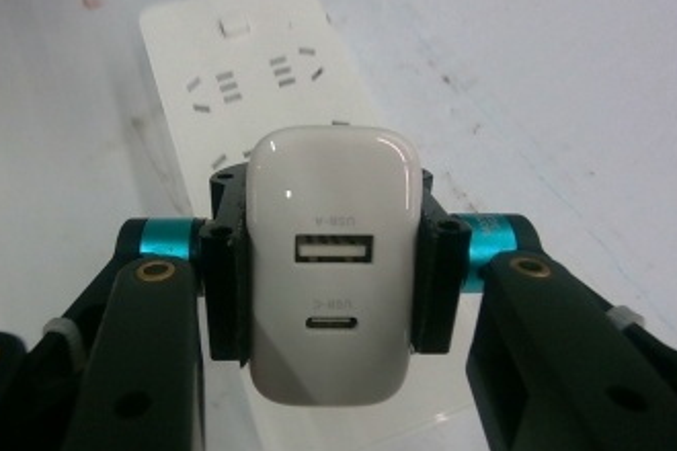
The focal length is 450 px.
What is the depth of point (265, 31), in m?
0.210
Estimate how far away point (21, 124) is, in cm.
23.2
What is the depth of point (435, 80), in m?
0.233
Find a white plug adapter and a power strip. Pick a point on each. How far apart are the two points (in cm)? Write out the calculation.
White plug adapter: at (333, 175), depth ≈ 9.1 cm
Power strip: at (255, 74), depth ≈ 20.0 cm
Gap across the image ≈ 6.1 cm
Depth gap = 20.0 - 9.1 = 10.9 cm
Distance = √(gap across the image² + depth gap²) = √(6.1² + 10.9²) = 12.5 cm
